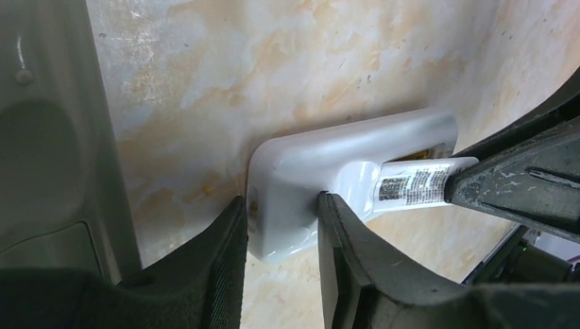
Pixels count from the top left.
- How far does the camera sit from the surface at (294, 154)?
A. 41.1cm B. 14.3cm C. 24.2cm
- B
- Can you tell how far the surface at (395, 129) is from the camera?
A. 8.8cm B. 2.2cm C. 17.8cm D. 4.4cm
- C
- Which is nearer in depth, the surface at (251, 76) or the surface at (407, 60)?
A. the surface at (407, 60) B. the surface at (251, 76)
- B
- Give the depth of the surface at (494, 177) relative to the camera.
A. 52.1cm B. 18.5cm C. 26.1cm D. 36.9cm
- B
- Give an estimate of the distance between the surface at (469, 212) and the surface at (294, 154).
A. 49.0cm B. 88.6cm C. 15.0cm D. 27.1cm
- D
